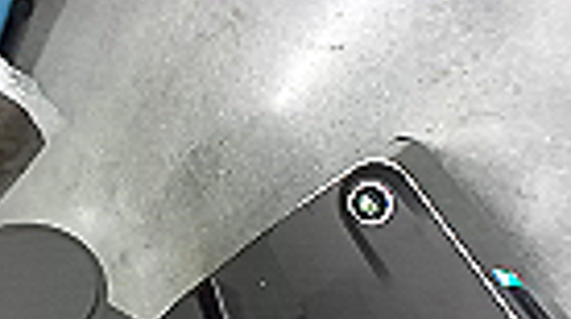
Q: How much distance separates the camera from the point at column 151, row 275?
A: 111.0 centimeters.
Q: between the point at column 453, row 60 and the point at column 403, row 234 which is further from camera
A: The point at column 453, row 60.
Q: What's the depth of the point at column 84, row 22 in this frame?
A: 124.9 centimeters.
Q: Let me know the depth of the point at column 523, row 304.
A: 39.4 centimeters.
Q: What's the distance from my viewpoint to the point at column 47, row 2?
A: 137.5 centimeters.
